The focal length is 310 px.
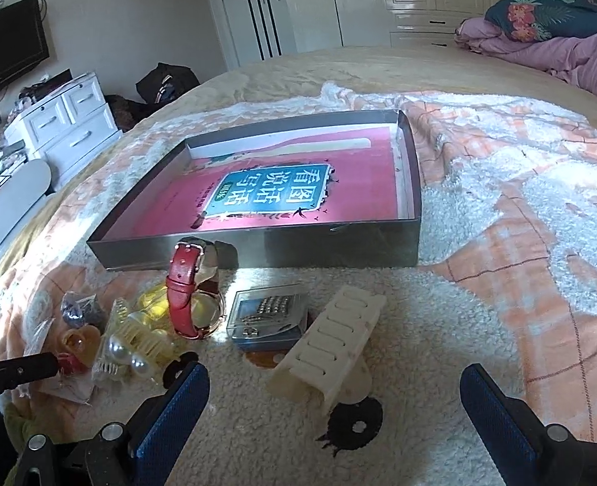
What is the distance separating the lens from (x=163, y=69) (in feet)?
6.618

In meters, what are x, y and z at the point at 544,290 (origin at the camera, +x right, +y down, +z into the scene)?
(0.149, 0.025, 0.145)

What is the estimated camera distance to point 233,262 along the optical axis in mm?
234

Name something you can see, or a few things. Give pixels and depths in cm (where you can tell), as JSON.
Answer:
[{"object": "grey tray", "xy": [338, 241], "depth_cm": 19.9}, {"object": "small clear case", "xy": [269, 317]}, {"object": "red-strap watch", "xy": [191, 292], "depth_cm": 15.8}]

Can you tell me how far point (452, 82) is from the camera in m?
0.598

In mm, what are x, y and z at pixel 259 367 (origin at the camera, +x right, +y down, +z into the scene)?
(-23, 70, 167)

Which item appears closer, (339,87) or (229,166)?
(229,166)

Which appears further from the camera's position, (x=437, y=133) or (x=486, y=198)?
(x=437, y=133)

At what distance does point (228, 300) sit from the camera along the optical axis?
0.217m

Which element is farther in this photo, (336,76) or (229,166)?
(336,76)

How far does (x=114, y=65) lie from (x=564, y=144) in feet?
8.288

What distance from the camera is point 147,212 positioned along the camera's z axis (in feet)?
1.155

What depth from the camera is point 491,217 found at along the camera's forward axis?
0.207 m

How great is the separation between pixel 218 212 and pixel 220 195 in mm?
33

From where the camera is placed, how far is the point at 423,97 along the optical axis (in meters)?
0.480

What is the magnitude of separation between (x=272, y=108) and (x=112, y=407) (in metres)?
0.560

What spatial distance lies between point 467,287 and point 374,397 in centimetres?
9.2

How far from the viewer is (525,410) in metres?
0.061
